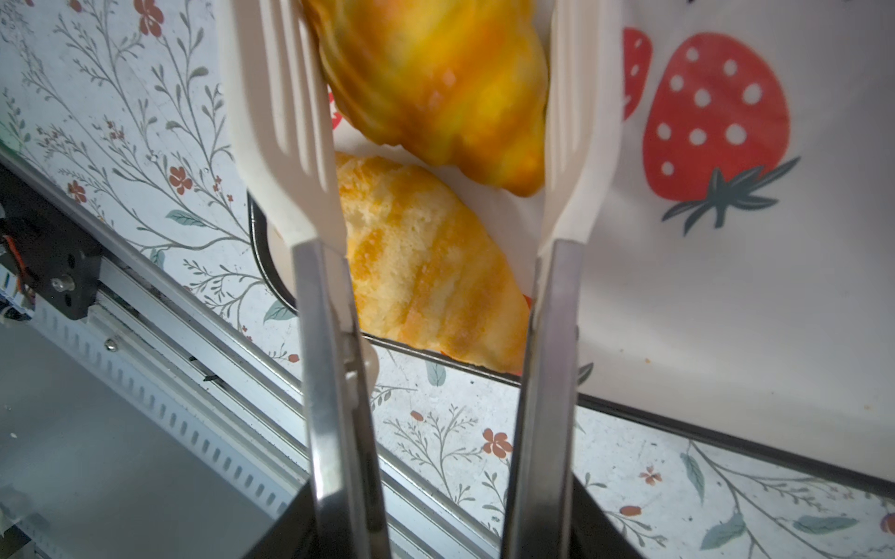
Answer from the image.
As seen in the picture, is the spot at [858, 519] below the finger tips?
yes
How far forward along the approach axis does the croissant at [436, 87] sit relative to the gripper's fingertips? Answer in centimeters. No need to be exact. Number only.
5
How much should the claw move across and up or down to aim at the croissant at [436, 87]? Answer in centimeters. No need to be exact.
left by 0, up by 9
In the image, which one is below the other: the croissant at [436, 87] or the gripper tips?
the gripper tips
